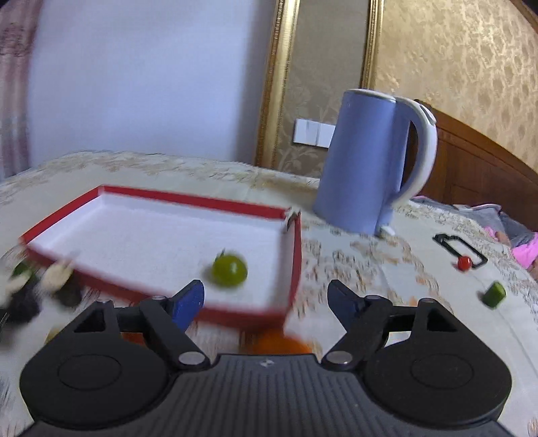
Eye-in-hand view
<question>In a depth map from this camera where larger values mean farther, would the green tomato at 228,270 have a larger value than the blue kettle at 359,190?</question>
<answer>no</answer>
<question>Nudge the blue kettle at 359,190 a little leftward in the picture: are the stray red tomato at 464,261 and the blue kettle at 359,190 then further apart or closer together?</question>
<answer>further apart</answer>
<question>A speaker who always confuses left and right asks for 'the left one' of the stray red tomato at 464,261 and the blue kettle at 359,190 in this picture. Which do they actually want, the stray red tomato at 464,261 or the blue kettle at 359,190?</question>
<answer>the stray red tomato</answer>
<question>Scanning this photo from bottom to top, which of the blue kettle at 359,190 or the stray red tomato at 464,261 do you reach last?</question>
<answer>the blue kettle</answer>
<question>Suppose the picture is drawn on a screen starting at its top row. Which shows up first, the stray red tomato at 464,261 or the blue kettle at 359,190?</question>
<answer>the blue kettle</answer>
